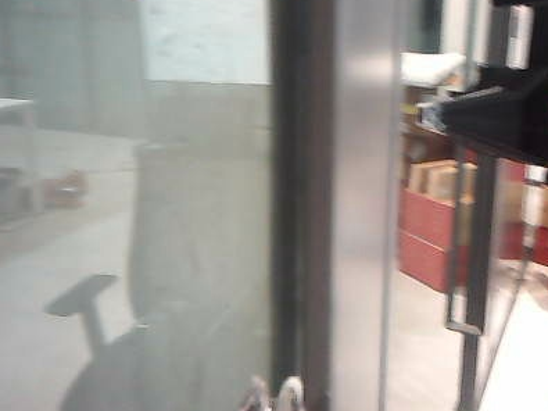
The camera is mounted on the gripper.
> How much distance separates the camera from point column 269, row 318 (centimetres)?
88.1 cm.
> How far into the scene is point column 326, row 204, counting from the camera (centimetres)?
78.4 cm.
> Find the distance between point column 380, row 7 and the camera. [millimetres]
806 mm.
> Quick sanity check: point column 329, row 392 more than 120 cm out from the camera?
No.
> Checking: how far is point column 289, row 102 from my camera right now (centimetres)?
77.2 cm.
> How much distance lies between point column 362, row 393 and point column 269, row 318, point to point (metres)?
0.204 m.
